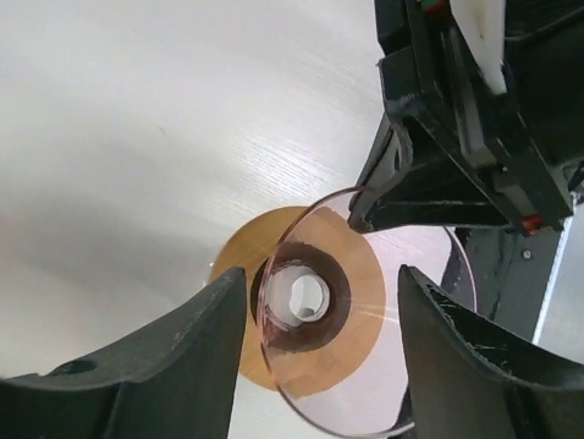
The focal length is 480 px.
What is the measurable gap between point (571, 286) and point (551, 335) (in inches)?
2.56

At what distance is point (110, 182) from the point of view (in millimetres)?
424

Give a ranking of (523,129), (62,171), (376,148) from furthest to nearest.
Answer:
(62,171)
(376,148)
(523,129)

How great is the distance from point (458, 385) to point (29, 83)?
44.3cm

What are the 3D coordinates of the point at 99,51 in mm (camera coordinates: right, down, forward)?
(-170, -149, 435)

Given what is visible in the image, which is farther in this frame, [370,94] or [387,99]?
[370,94]

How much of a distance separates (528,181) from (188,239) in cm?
33.4

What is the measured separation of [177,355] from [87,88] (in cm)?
40.4

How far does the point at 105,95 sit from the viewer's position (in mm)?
432

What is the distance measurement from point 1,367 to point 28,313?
0.04m

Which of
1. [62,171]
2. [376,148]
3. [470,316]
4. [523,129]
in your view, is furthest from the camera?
[62,171]

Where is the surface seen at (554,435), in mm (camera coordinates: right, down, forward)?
(29, 24, 50)

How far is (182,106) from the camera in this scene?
0.45 meters

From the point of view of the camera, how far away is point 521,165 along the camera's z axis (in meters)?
0.14

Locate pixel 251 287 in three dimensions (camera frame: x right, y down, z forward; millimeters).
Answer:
(-25, 43, 300)

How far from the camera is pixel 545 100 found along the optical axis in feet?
0.45

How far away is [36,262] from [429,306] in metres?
0.38

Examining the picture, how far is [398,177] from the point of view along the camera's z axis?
18.9 centimetres

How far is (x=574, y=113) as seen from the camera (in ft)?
0.44

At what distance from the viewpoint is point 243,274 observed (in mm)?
143

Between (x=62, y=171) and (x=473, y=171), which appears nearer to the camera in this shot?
(x=473, y=171)

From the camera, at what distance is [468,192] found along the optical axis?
7.81 inches

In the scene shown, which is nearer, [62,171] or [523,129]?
[523,129]
